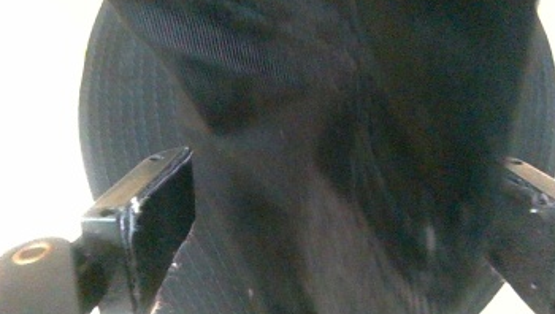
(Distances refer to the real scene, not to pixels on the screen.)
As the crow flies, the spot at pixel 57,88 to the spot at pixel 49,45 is 1 inch.
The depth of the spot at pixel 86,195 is 7 inches.
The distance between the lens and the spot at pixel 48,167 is 7 inches.
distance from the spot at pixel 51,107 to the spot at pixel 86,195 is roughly 2 inches
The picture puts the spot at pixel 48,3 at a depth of 8 inches.
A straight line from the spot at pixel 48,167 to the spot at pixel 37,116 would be 1 inch long.
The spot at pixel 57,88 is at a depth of 7 inches.
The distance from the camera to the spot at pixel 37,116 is 7 inches.
